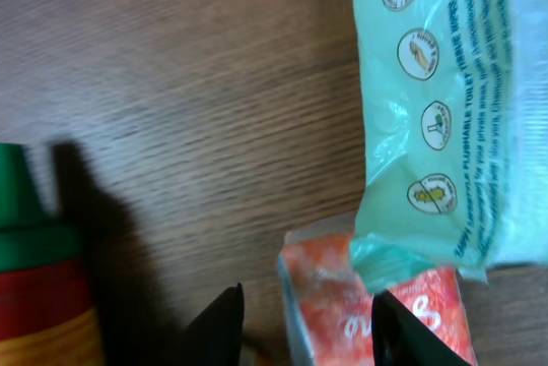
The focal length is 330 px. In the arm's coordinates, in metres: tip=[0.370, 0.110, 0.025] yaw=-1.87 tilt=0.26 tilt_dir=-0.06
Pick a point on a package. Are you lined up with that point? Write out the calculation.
Package: pixel (496, 76)
Spot straight below the gripper: (309, 283)
Offset right in the picture ~ 0.040 m
Offset up in the picture ~ 0.060 m
Picture right, in the arm's axes = (cos(yaw), sin(yaw)) = (cos(-1.87), sin(-1.87)) = (-0.295, -0.956)
Picture up, in the arm's axes = (-sin(yaw), cos(yaw)) = (0.956, -0.295)
Move = offset right * picture right + offset up * picture up = 0.040 * (-0.295, -0.956) + 0.060 * (0.956, -0.295) = (0.046, -0.056) m
Target = tip + move = (0.370, 0.110) + (0.046, -0.056) = (0.416, 0.054) m
Length of the move = sqrt(0.046**2 + (-0.056)**2) = 0.072 m
Lined up (within 0.02 m)? 0.072 >= 0.02, so no
